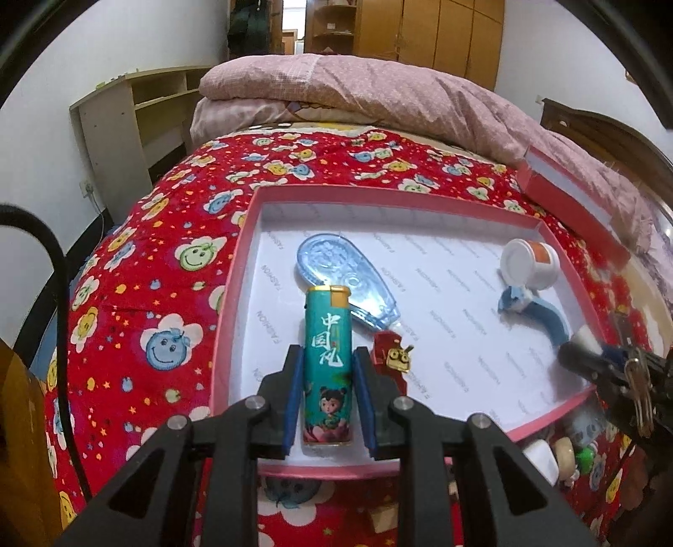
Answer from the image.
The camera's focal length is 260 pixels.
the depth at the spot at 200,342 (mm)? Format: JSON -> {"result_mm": 133}
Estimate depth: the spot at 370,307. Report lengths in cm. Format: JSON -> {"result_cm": 14.4}
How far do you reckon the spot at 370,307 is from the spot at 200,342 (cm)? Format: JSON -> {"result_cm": 10.0}
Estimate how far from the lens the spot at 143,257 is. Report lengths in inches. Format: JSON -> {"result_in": 6.5}
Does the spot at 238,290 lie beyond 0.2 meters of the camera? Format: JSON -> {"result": false}
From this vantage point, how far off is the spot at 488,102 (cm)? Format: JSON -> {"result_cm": 51.8}
